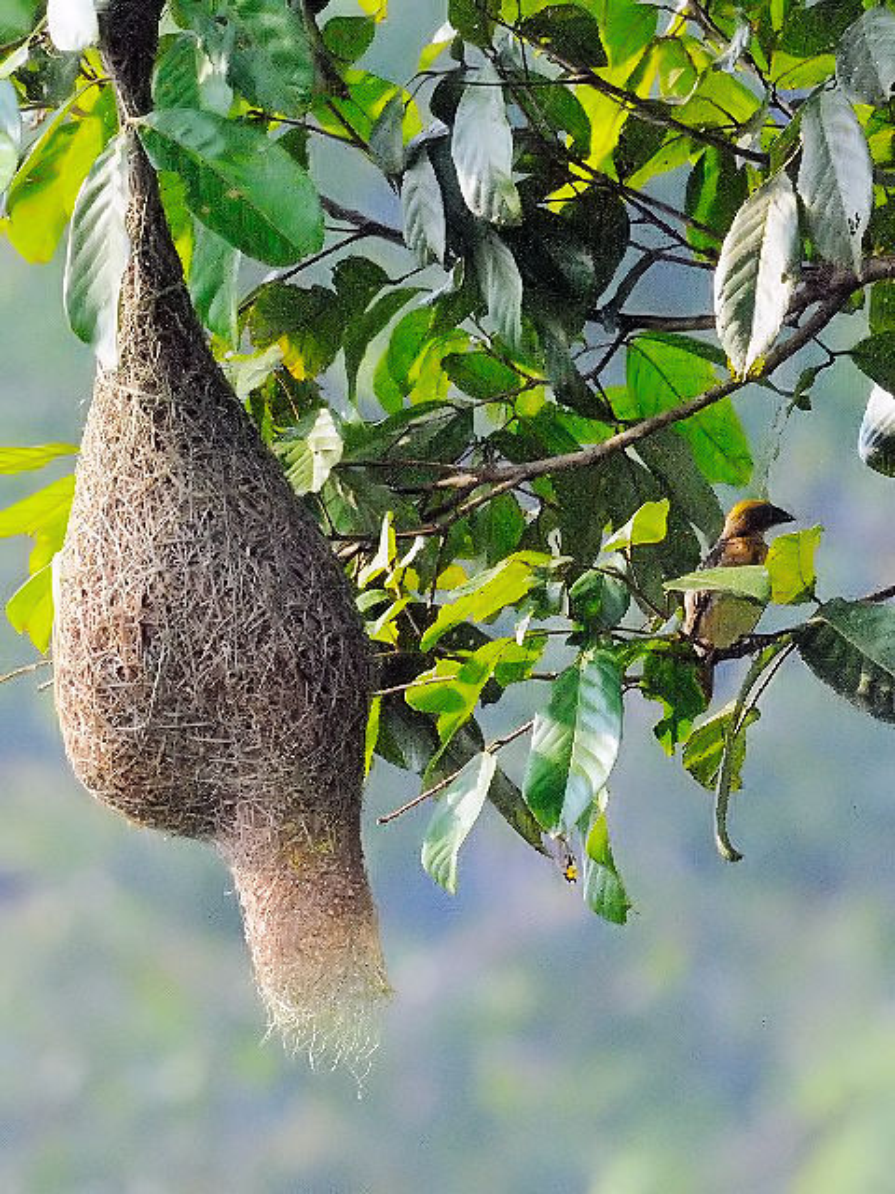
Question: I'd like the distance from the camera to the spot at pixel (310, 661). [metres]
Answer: 1.30

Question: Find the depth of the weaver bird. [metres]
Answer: 1.68

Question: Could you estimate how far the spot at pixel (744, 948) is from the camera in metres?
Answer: 2.21

